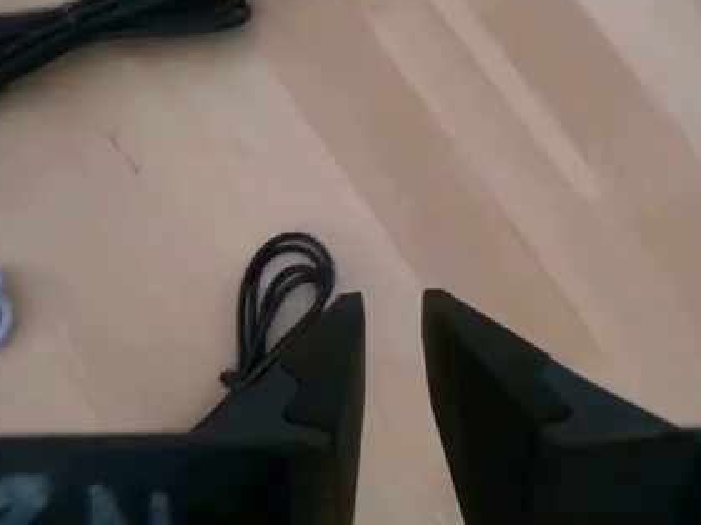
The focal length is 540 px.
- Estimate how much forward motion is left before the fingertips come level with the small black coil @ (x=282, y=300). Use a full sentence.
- For the fingertips to be even with the small black coil @ (x=282, y=300), the arm must advance 10.3 cm.
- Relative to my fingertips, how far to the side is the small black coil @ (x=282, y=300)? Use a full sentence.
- For the fingers to line up with the small black coil @ (x=282, y=300), the hand should shift 3.7 cm to the left.
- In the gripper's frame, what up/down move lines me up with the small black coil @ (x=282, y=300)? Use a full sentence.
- For the arm to point straight at the small black coil @ (x=282, y=300), its up/down shift in the gripper frame is 5.1 cm down.
